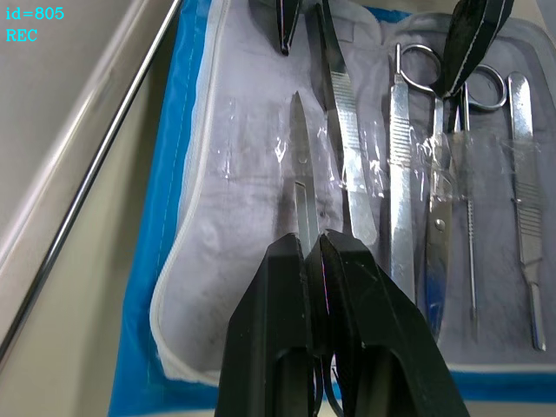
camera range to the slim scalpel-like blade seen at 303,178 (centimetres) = 12.7
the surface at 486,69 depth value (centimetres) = 16.4
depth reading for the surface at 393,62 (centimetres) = 16.1
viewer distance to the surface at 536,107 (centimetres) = 16.2
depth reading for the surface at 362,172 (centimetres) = 13.5
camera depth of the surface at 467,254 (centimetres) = 13.3
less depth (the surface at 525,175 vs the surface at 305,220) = surface at 305,220
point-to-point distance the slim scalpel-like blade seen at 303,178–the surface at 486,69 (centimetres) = 11.3
